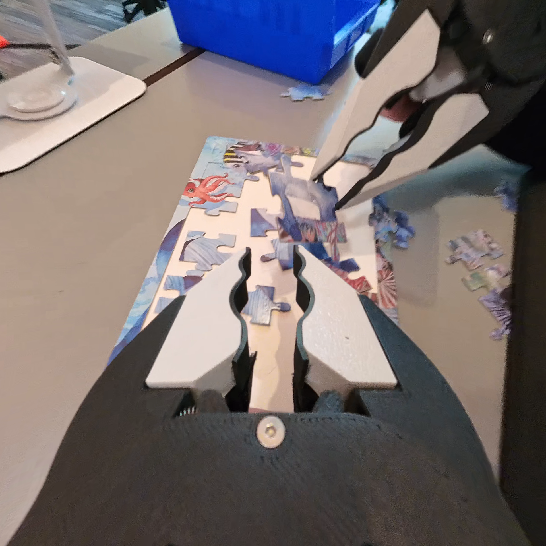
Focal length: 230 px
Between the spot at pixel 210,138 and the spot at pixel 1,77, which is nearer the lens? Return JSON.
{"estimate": "spot at pixel 210,138"}
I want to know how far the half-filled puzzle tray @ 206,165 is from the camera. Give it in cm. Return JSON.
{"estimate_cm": 26.3}
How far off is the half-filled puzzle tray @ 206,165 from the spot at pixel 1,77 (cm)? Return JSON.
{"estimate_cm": 128.0}
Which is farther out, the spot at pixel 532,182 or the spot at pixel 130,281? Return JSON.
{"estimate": "spot at pixel 532,182"}
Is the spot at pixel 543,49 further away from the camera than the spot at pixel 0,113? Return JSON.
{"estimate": false}
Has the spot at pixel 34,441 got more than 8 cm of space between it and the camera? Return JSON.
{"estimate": true}
